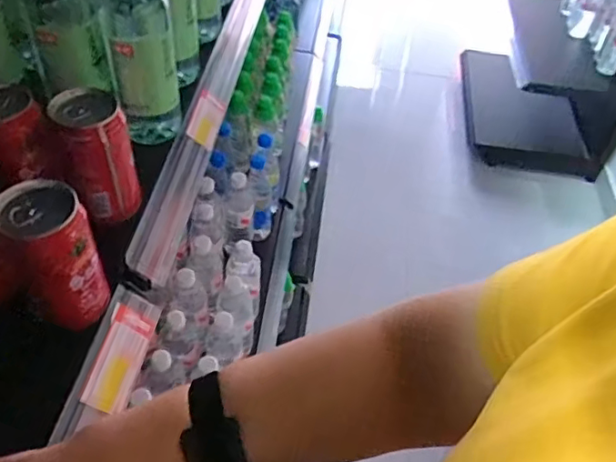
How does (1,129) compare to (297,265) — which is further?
(297,265)

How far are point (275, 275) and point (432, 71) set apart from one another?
1128 mm

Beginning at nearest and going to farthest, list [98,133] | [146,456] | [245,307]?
[146,456] < [98,133] < [245,307]

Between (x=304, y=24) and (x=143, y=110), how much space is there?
1.561 m

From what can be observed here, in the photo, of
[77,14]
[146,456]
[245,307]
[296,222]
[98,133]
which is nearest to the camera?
[146,456]

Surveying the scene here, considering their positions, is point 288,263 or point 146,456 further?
point 288,263

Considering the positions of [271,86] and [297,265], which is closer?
[271,86]

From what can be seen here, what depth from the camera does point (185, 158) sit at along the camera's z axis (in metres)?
0.708

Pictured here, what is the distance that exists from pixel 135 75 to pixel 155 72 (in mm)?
20

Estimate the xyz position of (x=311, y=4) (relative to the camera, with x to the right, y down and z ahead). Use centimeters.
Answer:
(1.3, -79.4, 202.9)

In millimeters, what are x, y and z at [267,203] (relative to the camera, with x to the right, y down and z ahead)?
(-89, -61, 1267)

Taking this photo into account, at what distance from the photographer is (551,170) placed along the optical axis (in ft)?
6.585

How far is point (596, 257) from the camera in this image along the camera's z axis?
274 millimetres

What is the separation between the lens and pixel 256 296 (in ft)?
3.519

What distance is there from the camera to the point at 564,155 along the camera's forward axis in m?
1.968

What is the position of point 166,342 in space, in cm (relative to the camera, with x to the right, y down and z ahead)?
(-23.3, 18.3, 95.8)

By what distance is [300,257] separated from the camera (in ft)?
5.583

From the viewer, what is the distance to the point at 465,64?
2126 mm

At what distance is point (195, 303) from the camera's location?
1028 millimetres

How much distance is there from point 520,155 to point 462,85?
45.6cm

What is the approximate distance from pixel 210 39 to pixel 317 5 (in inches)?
53.45

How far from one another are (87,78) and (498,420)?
52.7 cm

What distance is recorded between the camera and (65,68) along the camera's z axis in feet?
1.960
